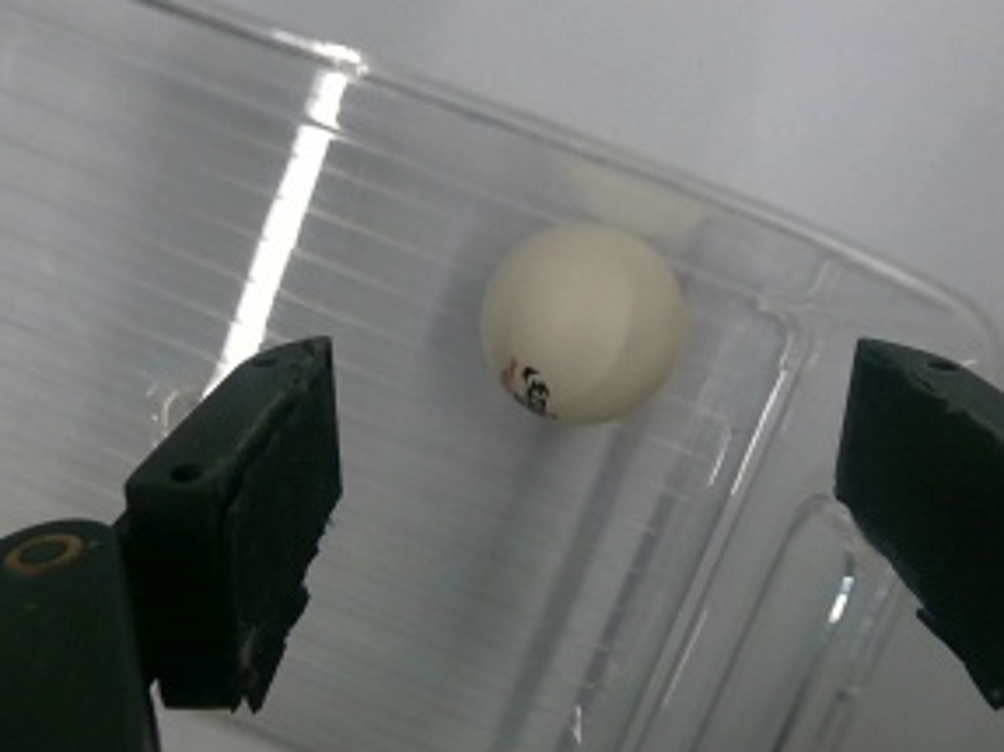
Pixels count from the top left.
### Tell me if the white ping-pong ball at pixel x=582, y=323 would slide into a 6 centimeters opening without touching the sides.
Yep

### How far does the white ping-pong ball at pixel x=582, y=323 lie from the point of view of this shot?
13.7 centimeters

